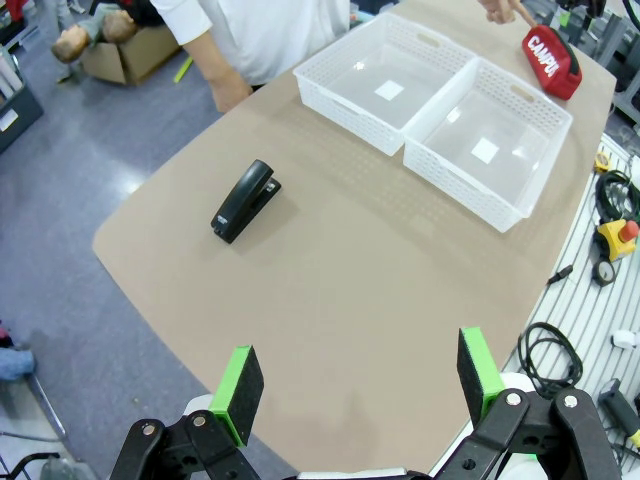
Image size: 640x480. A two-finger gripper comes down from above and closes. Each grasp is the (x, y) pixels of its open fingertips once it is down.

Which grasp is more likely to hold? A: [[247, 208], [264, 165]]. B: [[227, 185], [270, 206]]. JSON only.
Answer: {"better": "B", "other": "slips"}

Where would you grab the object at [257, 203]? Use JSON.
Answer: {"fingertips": [[227, 186], [263, 213]]}

